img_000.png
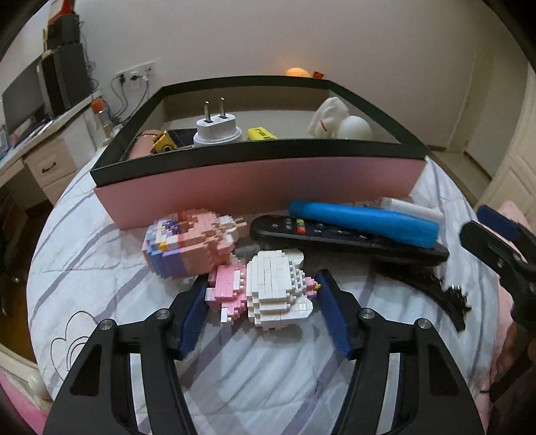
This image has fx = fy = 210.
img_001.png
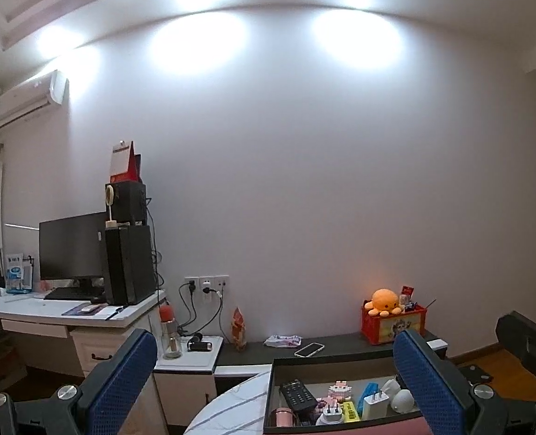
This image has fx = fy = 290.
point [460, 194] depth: 156 centimeters
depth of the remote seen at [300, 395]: 43 centimeters
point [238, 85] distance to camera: 155 centimeters
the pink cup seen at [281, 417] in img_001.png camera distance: 36 centimeters
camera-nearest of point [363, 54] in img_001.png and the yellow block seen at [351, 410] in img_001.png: the yellow block seen at [351, 410] in img_001.png
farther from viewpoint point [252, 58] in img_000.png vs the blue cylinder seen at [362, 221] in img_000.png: point [252, 58] in img_000.png
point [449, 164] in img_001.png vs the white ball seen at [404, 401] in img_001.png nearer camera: the white ball seen at [404, 401] in img_001.png
